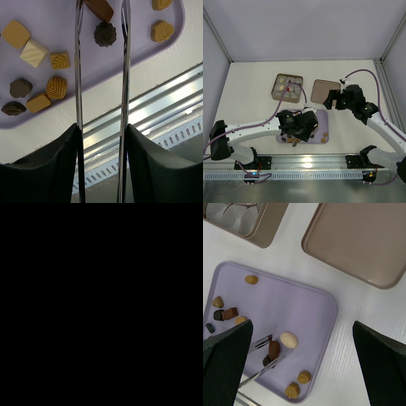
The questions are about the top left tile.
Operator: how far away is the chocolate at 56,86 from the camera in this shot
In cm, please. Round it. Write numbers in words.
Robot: twenty-three centimetres
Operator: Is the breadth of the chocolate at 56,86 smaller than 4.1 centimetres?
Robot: yes
